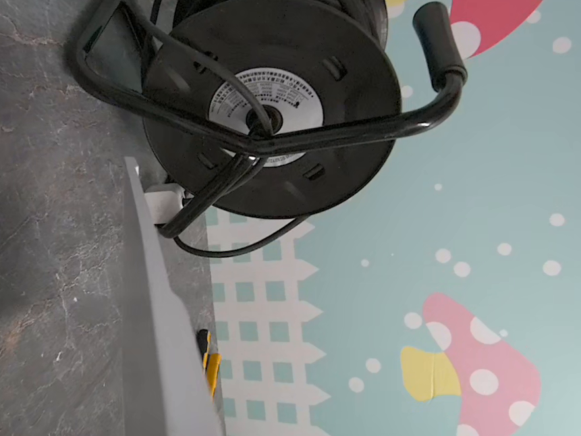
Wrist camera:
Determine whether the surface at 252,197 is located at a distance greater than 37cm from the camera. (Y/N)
Y.

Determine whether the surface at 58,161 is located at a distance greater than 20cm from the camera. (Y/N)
Y.

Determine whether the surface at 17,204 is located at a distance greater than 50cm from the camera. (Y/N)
N.

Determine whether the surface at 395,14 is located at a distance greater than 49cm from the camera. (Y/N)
Y.

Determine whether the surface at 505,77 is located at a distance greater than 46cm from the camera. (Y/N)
Y.

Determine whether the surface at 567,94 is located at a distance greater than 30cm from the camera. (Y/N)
Y.

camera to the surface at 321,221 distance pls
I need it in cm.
71.9

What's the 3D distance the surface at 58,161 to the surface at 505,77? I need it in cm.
57.7

